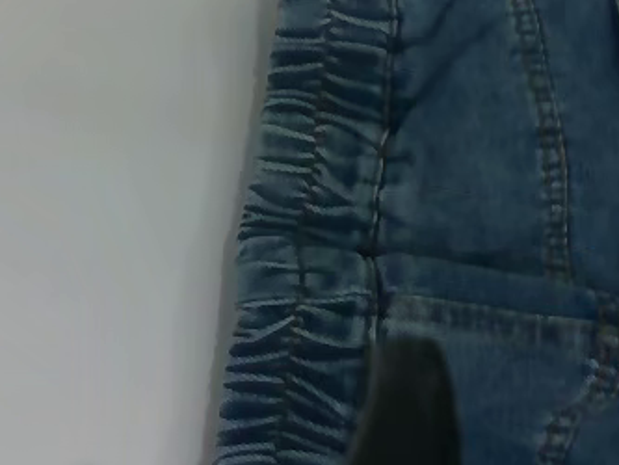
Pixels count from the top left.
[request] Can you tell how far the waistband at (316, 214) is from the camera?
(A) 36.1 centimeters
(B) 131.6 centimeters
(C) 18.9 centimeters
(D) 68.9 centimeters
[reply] (A) 36.1 centimeters
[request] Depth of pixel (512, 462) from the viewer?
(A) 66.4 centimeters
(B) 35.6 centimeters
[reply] (B) 35.6 centimeters
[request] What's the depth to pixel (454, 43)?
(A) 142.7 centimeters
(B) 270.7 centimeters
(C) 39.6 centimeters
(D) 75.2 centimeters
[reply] (C) 39.6 centimeters
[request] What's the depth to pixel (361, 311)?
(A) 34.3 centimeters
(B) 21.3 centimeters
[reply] (A) 34.3 centimeters
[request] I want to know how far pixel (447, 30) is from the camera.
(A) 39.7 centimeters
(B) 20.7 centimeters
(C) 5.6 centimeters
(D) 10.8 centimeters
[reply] (A) 39.7 centimeters
